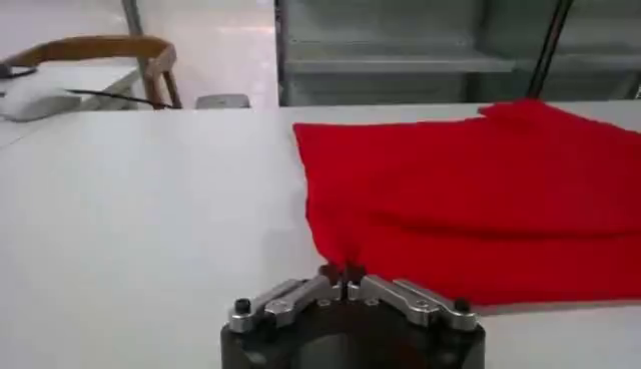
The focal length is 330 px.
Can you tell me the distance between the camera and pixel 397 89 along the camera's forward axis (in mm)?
1608

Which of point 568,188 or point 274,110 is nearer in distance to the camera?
point 568,188

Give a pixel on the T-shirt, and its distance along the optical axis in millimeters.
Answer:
(471, 202), 325 millimeters

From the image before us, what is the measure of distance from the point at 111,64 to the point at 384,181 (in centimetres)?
178.7

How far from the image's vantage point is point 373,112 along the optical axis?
55.4 cm

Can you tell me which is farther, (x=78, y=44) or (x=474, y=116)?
(x=78, y=44)

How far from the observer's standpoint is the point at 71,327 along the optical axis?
20.6cm

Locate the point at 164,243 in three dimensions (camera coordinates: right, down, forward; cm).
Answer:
(-13.1, 4.5, 27.4)

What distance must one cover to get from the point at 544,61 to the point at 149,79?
1404 mm

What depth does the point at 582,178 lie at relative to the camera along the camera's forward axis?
37.0 centimetres

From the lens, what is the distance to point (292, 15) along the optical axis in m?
1.429

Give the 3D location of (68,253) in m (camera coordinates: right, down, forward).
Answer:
(-0.202, 0.052, 0.262)

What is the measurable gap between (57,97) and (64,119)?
51mm

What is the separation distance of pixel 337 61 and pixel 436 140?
0.880 meters

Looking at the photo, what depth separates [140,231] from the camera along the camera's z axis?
286 mm

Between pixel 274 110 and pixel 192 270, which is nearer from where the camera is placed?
pixel 192 270

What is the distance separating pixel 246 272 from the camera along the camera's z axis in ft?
0.814

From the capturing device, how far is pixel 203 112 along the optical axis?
0.541 meters
